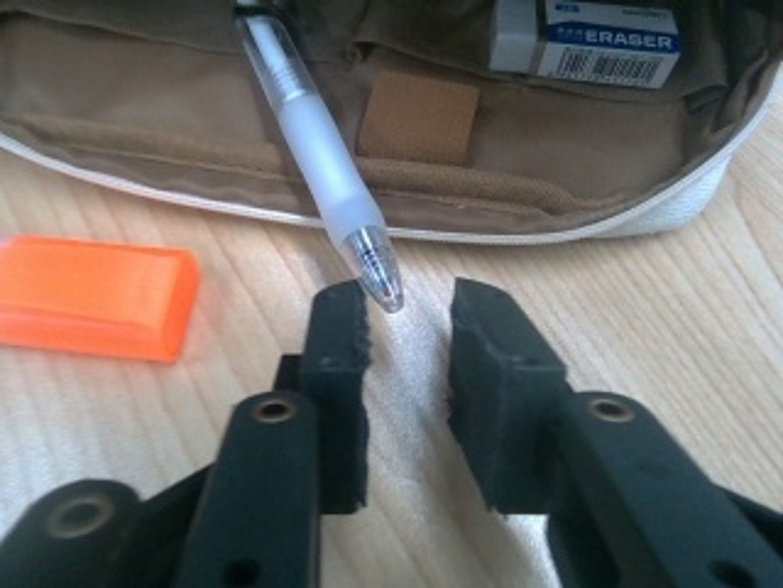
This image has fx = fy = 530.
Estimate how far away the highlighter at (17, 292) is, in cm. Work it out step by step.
Physical size ≈ 2.3 cm
Endpoints: (12, 344), (23, 237)
Apparent size = √((23 - 12)² + (344 - 237)²) = 108 px
Depth = focal length × physical size / apparent size = 530 × 2.3 / 108 = 11.3 cm
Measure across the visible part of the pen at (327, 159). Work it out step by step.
Physical size ≈ 1.1 cm
Endpoints: (302, 172), (346, 150)
Apparent size = √((346 - 302)² + (172 - 150)²) = 49 px
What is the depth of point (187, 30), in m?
0.15
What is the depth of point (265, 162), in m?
0.13
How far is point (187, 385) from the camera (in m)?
0.11
